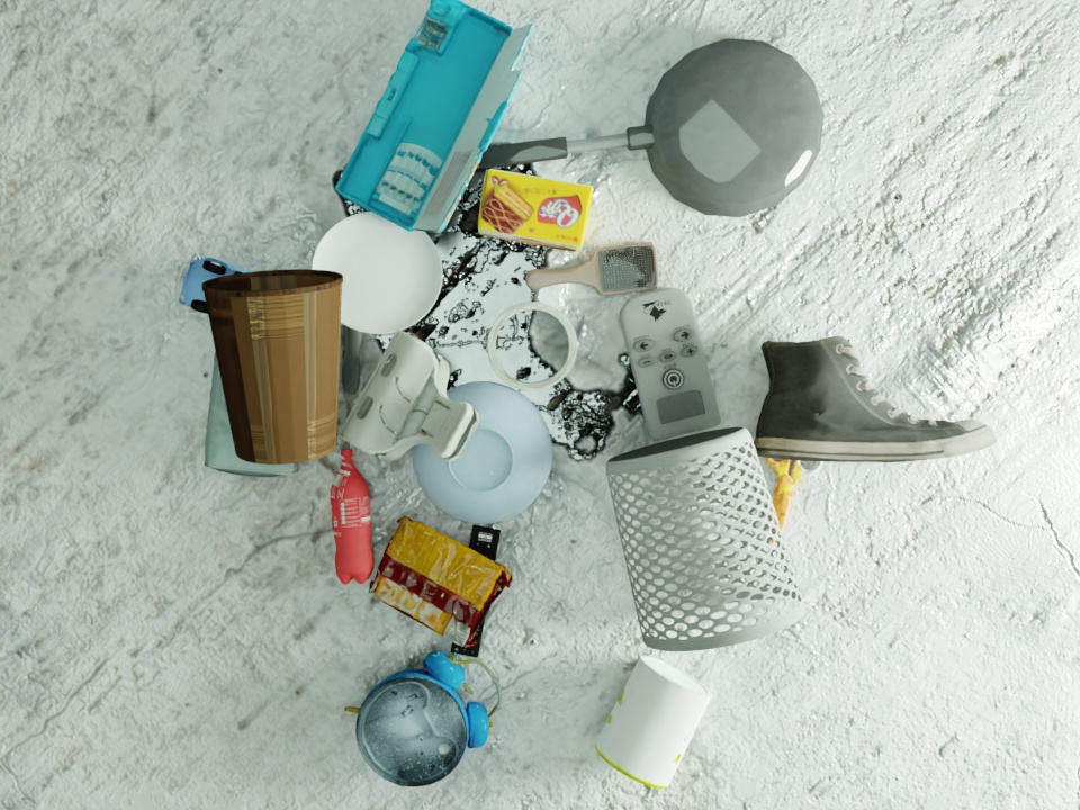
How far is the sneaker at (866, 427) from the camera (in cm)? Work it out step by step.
Edges: (755, 437), (994, 437)
Physical span across the line of sight ≈ 23.6 cm
Span in pixels = 994 - 755 = 239 px
Focal length ≈ 1030 px
Depth = focal length × physical span / span in pixels = 1030 × 23.6 / 239 = 101.7 cm
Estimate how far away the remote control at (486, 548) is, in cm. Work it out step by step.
Edges: (486, 525), (465, 655)
Physical span across the line of sight ≈ 14.0 cm
Span in pixels = √((486 - 465)² + (655 - 525)²) = 132 px
Depth = focal length × physical span / span in pixels = 1030 × 14.0 / 132 = 109.2 cm
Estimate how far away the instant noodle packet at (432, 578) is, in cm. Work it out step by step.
Edges: (381, 560), (489, 610)
Physical span across the line of sight ≈ 12.4 cm
Span in pixels = √((489 - 381)² + (610 - 560)²) = 119 px
Depth = focal length × physical span / span in pixels = 1030 × 12.4 / 119 = 107.3 cm
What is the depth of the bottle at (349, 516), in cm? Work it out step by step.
Edges: (347, 448), (356, 583)
Physical span across the line of sight ≈ 14.2 cm
Span in pixels = √((356 - 347)² + (583 - 448)²) = 135 px
Depth = focal length × physical span / span in pixels = 1030 × 14.2 / 135 = 108.3 cm
